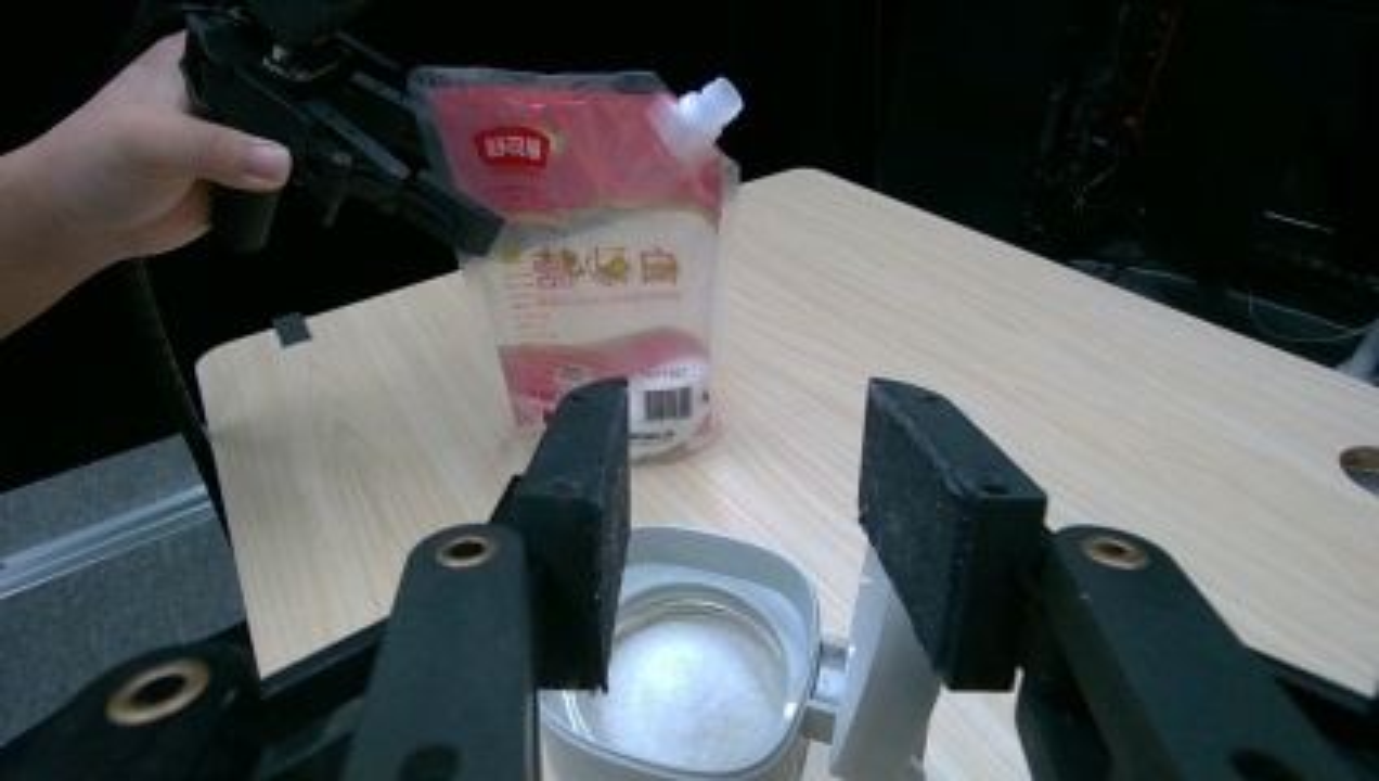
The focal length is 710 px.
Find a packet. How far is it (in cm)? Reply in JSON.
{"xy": [577, 151], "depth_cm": 30.7}
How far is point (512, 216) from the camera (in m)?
0.33
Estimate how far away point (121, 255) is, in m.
0.31
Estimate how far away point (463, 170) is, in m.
0.32
